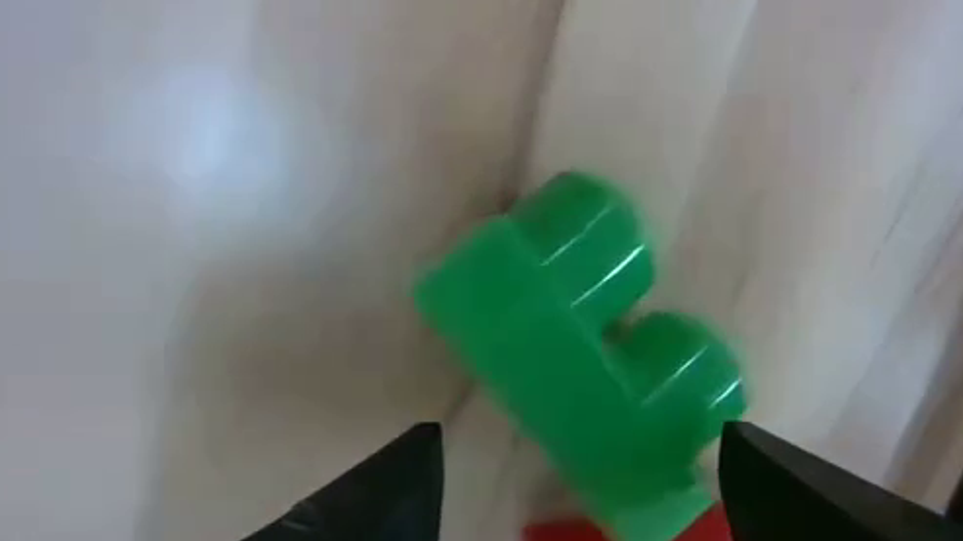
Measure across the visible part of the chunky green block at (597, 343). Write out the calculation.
Real span ≈ 5.5 cm
Opposite edges: (493, 220), (694, 459)
Span in the image = √((694 - 493)² + (459 - 220)²) = 312 px
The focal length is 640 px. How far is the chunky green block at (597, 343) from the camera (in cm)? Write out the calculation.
Distance from the camera = focal length · real span / span in the image = 640 · 5.5 / 312 = 11.3 cm
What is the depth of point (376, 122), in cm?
12.1
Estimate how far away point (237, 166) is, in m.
0.118
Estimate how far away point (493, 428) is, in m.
0.140
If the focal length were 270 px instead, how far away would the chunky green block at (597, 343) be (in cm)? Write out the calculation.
Distance from the camera = focal length · real span / span in the image = 270 · 5.5 / 312 = 4.8 cm
